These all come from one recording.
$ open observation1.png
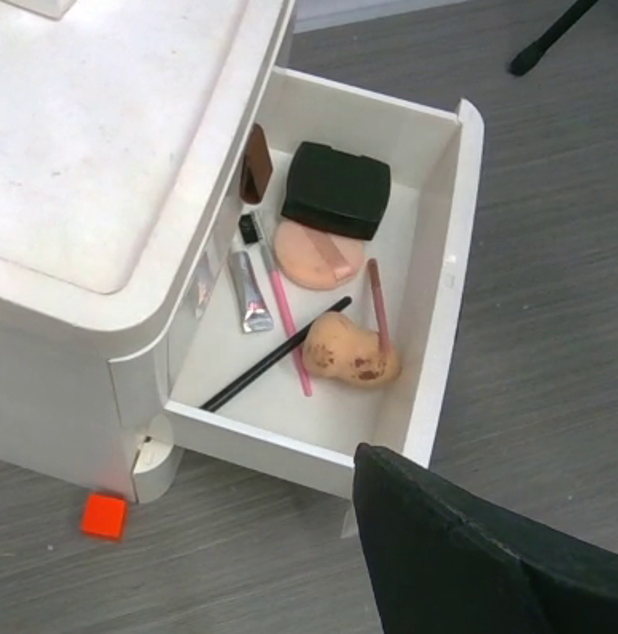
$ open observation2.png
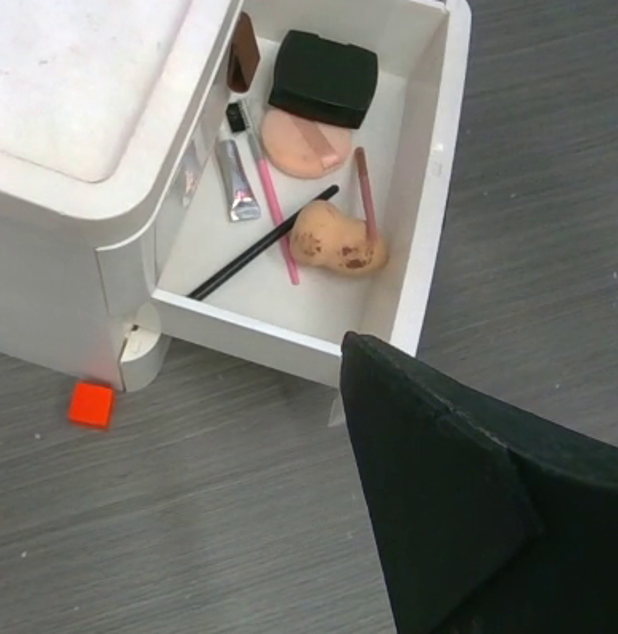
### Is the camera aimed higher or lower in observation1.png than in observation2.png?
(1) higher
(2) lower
(1)

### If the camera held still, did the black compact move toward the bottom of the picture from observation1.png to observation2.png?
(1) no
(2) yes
(1)

